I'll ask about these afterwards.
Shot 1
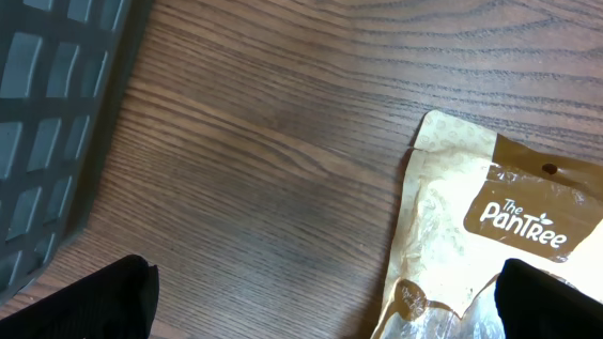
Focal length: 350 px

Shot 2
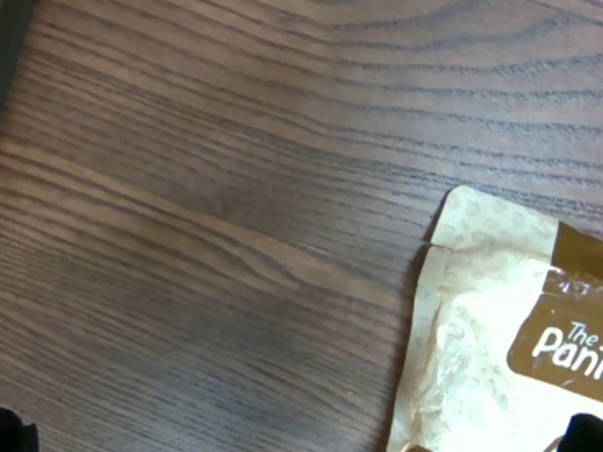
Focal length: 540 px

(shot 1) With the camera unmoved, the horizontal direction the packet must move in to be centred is left.
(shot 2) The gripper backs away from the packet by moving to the left.
